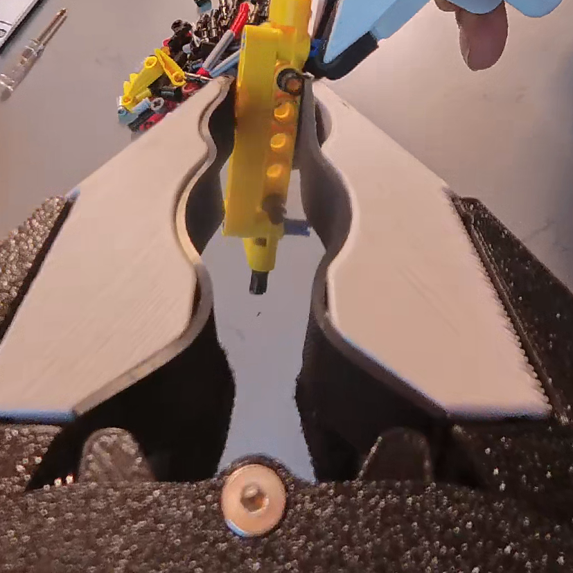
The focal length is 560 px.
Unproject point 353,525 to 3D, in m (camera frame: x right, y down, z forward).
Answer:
(0.006, 0.020, 0.058)

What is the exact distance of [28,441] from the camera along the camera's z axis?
2.59 inches

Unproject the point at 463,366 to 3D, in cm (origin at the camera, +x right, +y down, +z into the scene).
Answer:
(2.2, 0.9, 7.4)

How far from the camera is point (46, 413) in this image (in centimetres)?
6.8

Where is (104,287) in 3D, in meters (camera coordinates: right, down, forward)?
(-0.026, -0.001, 0.080)

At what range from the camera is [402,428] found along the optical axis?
6.7 centimetres

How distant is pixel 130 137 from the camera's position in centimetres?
27.1

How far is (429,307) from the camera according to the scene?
0.080m

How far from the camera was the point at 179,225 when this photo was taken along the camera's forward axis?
0.293 feet

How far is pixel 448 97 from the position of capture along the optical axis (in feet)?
0.714

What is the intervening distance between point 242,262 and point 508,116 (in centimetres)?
11.9

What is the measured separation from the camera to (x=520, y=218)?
7.78 inches

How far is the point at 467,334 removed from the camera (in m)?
0.077
